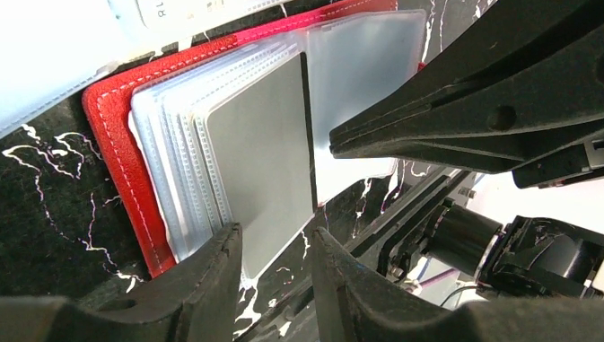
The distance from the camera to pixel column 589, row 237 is 0.338 m.
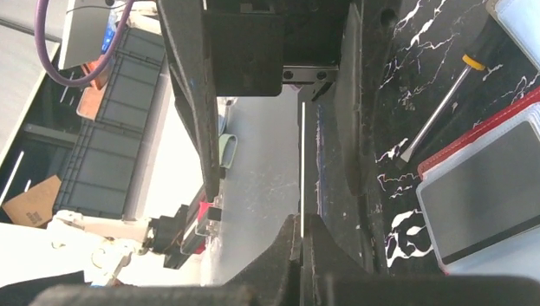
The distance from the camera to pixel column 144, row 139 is 2.575 m.
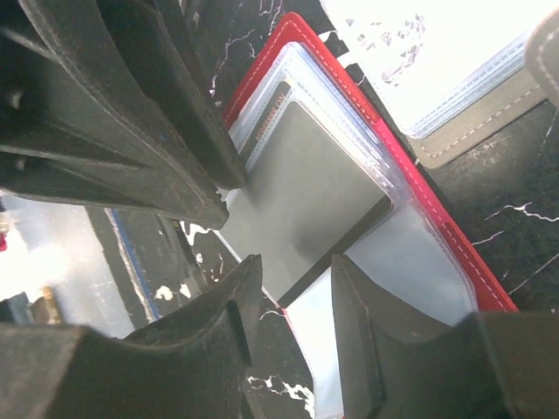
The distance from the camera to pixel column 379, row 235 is 0.138 m.
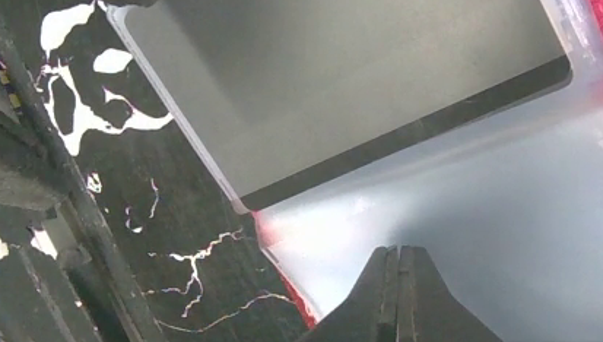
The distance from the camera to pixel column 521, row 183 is 0.123 m.
